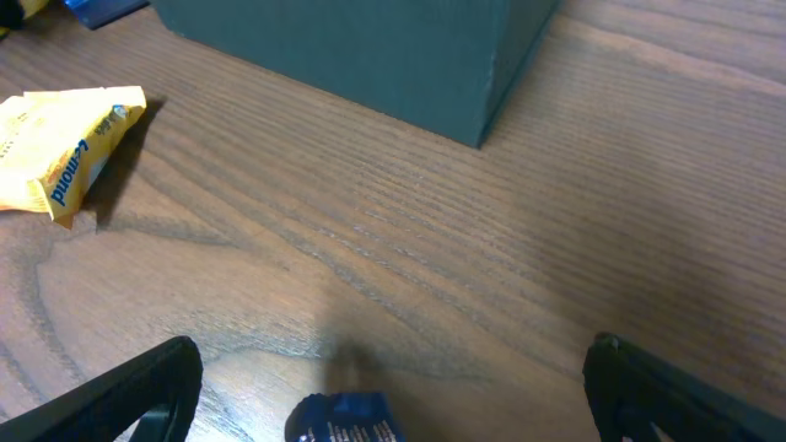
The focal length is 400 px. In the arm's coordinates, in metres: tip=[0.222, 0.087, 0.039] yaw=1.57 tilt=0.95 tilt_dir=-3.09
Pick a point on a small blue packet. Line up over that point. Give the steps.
Small blue packet: at (345, 416)
Where the gripper would land: (399, 391)
Gap right in the image ~ -0.015 m
Gap up in the image ~ -0.009 m
Image right, in the arm's axes = (cos(yaw), sin(yaw)) = (cos(1.57), sin(1.57)) = (0.001, 1.000)
Image up, in the arm's axes = (-sin(yaw), cos(yaw)) = (-1.000, 0.001)
Move = gap right * image right + gap up * image up = -0.015 * (0.001, 1.000) + (-0.009) * (-1.000, 0.001) = (0.009, -0.015) m
Target = tip + move = (0.222, 0.087) + (0.009, -0.015) = (0.231, 0.072) m
Length of the move = sqrt(0.009**2 + (-0.015)**2) = 0.017 m
Lined up before the move (within 0.02 m)? 0.017 < 0.02, so yes
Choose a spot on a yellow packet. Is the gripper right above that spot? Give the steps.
Yellow packet: at (64, 128)
Where the gripper would land: (399, 391)
Gap right in the image ~ -0.147 m
Gap up in the image ~ 0.104 m
Image right, in the arm's axes = (cos(yaw), sin(yaw)) = (cos(1.57), sin(1.57)) = (0.001, 1.000)
Image up, in the arm's axes = (-sin(yaw), cos(yaw)) = (-1.000, 0.001)
Move = gap right * image right + gap up * image up = -0.147 * (0.001, 1.000) + 0.104 * (-1.000, 0.001) = (-0.104, -0.147) m
Target = tip + move = (0.222, 0.087) + (-0.104, -0.147) = (0.118, -0.060) m
Length of the move = sqrt((-0.104)**2 + (-0.147)**2) = 0.180 m
Lined up (within 0.02 m)? 0.180 >= 0.02, so no
